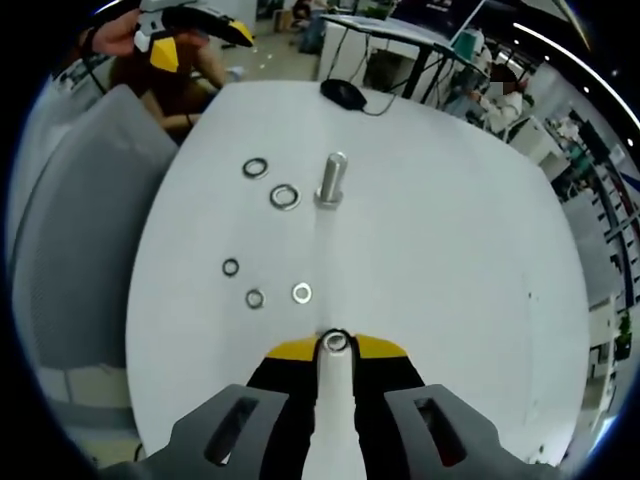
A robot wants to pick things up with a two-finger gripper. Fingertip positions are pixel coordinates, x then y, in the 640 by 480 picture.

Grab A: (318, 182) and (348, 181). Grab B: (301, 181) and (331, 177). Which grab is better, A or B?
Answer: A

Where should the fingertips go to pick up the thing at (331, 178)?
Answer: [[324, 160], [345, 200]]

